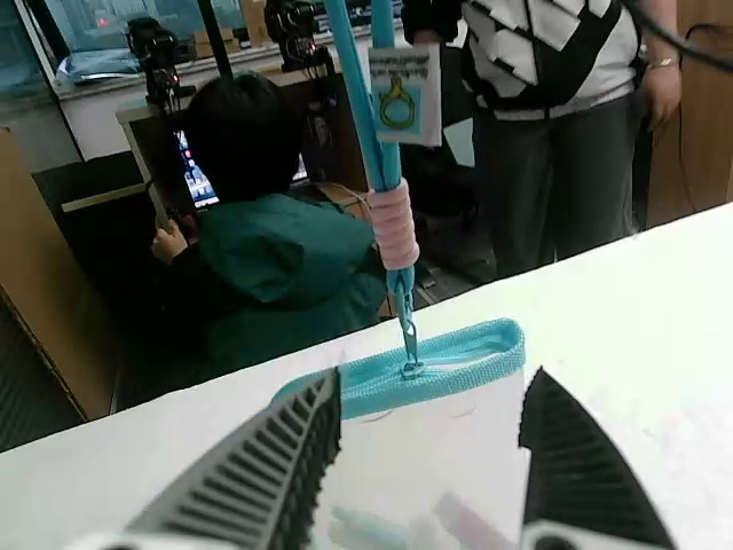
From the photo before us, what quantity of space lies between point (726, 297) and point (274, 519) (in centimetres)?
54.0

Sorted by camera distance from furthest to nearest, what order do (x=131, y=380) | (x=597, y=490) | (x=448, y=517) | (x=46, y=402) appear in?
(x=131, y=380)
(x=46, y=402)
(x=448, y=517)
(x=597, y=490)

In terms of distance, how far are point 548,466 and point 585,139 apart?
3.643ft

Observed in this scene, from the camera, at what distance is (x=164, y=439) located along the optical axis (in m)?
0.45

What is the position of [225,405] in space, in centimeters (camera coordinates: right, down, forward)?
(-11.6, 12.3, 46.8)

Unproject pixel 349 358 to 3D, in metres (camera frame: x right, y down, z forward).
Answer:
(-0.004, 0.085, 0.493)

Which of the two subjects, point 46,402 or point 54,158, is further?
point 54,158

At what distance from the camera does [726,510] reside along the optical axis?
0.33 meters

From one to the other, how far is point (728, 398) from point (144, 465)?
46.5 centimetres

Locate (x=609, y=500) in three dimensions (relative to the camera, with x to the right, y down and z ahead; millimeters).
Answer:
(42, 38, 86)

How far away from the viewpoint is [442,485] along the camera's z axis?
375 millimetres

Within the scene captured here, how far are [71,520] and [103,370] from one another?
3.949ft

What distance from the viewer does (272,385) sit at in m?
0.48

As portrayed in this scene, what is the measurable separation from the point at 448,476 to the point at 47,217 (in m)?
1.45

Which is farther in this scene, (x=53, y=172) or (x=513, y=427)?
(x=53, y=172)

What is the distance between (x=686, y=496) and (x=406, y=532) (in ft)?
0.61

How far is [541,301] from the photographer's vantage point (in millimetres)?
517

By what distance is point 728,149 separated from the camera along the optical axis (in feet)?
4.49

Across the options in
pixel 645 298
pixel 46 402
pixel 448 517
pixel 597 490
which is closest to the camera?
pixel 597 490

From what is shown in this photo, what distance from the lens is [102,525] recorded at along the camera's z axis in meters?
0.39

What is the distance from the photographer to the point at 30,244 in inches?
51.30

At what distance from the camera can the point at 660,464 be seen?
0.36 metres

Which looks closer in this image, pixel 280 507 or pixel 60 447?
pixel 280 507
